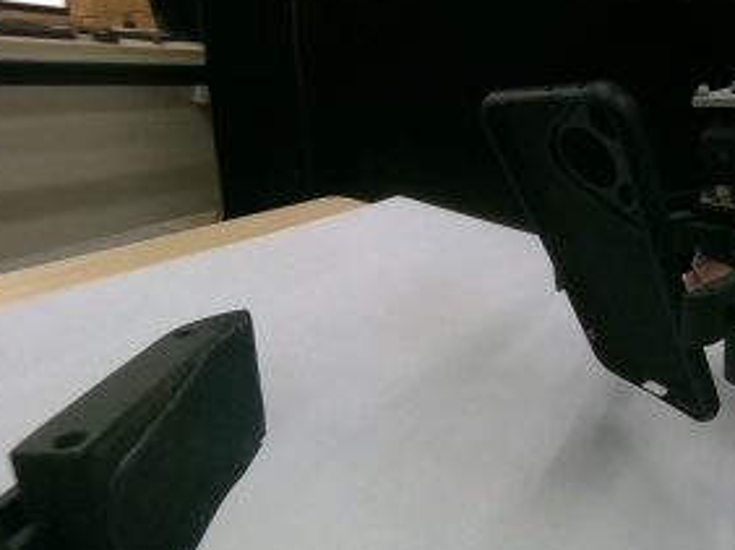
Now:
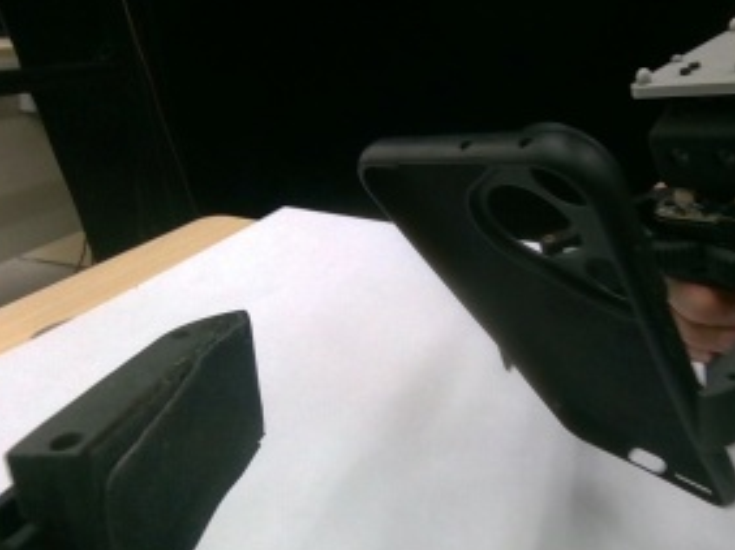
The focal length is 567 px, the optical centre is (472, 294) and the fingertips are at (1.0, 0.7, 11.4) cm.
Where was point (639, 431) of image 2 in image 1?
[650, 359]
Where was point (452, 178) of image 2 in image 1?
[540, 117]
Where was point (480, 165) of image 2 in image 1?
[558, 102]
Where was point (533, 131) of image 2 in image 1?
[587, 80]
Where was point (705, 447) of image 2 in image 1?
[684, 342]
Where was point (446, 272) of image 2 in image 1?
[524, 199]
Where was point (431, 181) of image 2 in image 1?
[523, 119]
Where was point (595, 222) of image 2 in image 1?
[621, 152]
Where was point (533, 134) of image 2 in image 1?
[587, 81]
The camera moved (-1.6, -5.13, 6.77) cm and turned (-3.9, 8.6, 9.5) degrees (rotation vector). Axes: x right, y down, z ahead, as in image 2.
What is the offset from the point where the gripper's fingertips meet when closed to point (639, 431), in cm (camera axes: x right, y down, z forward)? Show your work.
In image 1: (650, 359)
Lens distortion: small
Without the rotation = (650, 359) rotated by (3.9, -8.6, -9.5) degrees = (565, 296)
Shift in y = 296 - 431 = -135 px
Pixels from centre = 296 - 294 = 2 px
Depth = (focal length * move down - pixels from centre * move ahead) / shift = (567 * (-5.13) - 2 * 6.77) / (-135) = (-2908.71 - 13.54) / (-135) = -2922.25 / (-135) = 21.6 cm
Right of the camera = (x - centre x) * depth / focal length = (639 - 472) * 21.6 / 567 = 6.4 cm
Down from the camera = (y - centre y) * depth / focal length = (431 - 294) * 21.6 / 567 = 5.2 cm
From the fingertips = (right, down, depth) - fingertips = (6.4, 5.2, 21.6) - (1.0, 0.7, 11.4) = (5.4, 4.5, 10.2) cm
Would the fingertips close on that exact spot? no
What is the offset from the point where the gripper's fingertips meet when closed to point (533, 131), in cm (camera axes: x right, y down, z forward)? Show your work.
In image 1: (587, 80)
Lens distortion: small
Without the rotation = (587, 80) rotated by (3.9, -8.6, -9.5) degrees = (462, 29)
Shift in y = 29 - 131 = -102 px
Pixels from centre = 29 - 294 = -265 px
Depth = (focal length * move down - pixels from centre * move ahead) / shift = (567 * (-5.13) - (-265) * 6.77) / (-102) = (-2908.71 - (-1794.05)) / (-102) = -1114.66 / (-102) = 10.9 cm
Right of the camera = (x - centre x) * depth / focal length = (533 - 472) * 10.9 / 567 = 1.2 cm
Down from the camera = (y - centre y) * depth / focal length = (131 - 294) * 10.9 / 567 = -3.1 cm
From the fingertips = (right, down, depth) - fingertips = (1.2, -3.1, 10.9) - (1.0, 0.7, 11.4) = (0.2, -3.8, -0.5) cm
Would the fingertips close on that exact spot? no
